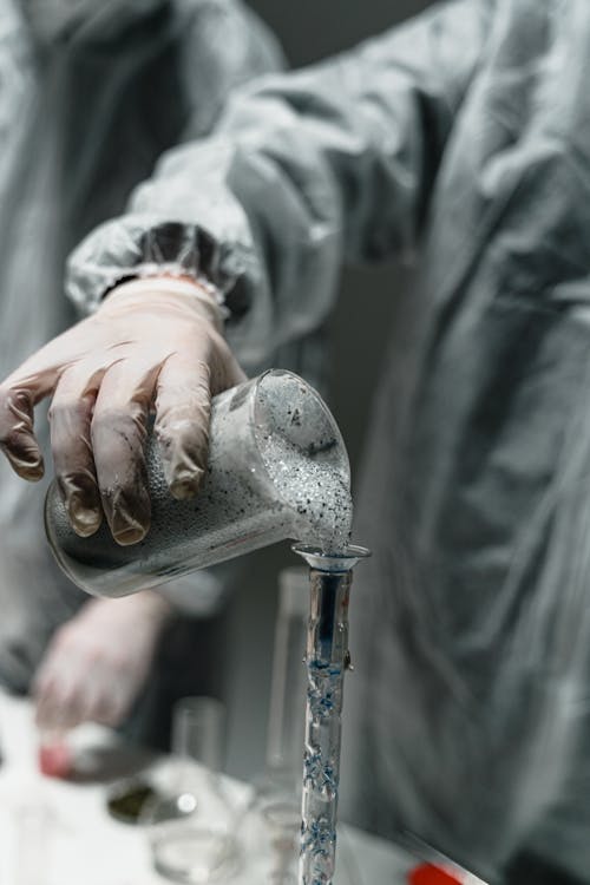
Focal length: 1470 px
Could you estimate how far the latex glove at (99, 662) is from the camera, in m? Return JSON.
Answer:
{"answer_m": 0.986}
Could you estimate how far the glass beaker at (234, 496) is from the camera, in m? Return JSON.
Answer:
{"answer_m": 0.534}
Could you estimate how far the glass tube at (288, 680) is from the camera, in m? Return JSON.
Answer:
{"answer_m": 0.783}
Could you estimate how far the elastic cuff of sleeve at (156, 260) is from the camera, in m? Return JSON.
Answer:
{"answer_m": 0.685}
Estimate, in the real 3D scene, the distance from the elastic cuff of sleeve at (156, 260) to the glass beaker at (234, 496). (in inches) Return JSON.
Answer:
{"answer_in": 7.4}
